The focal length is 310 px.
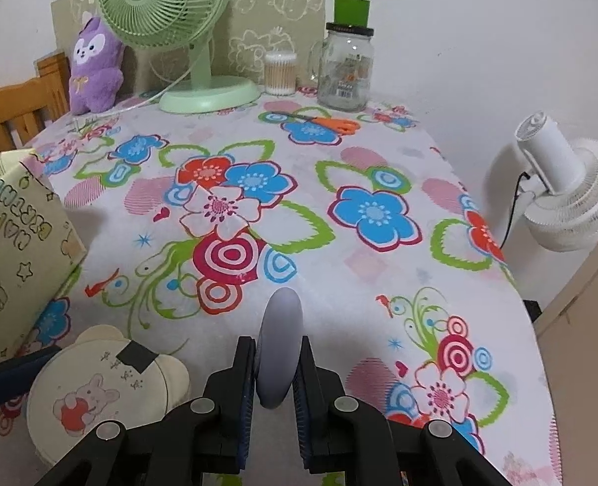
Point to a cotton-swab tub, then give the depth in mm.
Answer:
(280,73), 460 mm

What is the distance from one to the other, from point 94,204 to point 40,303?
123mm

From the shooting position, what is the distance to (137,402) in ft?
0.33

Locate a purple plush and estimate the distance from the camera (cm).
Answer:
(96, 65), 40.2 cm

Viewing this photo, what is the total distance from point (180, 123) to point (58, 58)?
42.6cm

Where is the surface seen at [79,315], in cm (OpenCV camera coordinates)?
(-14.4, 4.5, 15.9)

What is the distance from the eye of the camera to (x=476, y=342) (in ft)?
0.55

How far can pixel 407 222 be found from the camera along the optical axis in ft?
0.82

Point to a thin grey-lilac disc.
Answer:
(280, 346)

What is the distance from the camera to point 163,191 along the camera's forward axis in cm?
25.8

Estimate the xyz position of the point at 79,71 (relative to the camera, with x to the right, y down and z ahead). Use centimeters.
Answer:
(-40.0, -34.1, 39.7)

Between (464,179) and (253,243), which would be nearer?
(253,243)

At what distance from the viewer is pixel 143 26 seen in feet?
0.95

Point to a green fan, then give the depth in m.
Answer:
(174,18), 0.287 m

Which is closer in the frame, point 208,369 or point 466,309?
point 208,369

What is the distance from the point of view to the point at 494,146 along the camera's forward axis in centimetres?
59.0

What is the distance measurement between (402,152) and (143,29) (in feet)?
1.23

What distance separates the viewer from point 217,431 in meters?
0.07

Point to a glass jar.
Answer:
[345, 65]

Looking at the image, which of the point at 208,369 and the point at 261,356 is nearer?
the point at 261,356

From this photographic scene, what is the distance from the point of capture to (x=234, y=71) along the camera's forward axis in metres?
0.53

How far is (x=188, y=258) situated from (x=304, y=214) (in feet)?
0.32

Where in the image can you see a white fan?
(570,187)
